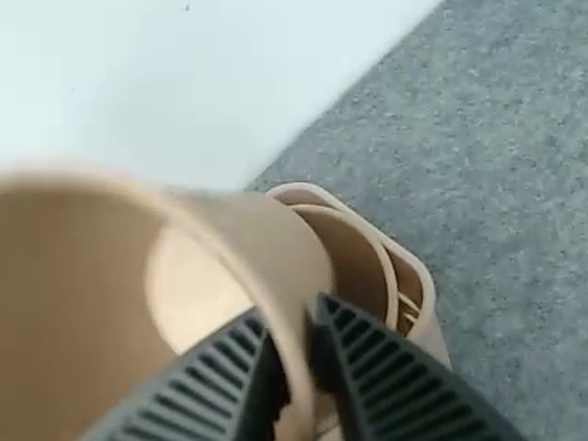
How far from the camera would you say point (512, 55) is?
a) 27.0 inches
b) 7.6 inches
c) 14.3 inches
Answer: c
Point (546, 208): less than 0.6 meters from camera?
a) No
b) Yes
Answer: b
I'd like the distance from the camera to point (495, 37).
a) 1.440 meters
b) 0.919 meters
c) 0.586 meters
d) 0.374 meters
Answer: d
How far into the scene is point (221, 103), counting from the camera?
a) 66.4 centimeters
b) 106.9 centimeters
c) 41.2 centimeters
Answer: c
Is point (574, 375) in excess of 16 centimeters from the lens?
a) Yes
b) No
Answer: a
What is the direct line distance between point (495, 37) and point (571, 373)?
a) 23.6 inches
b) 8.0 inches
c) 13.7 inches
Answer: b
